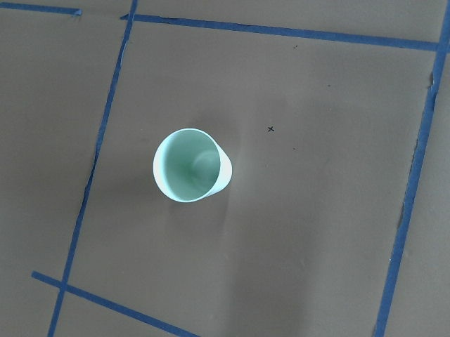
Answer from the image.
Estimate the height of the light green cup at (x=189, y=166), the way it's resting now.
about 7.8 centimeters

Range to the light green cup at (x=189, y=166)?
about 41.2 centimeters

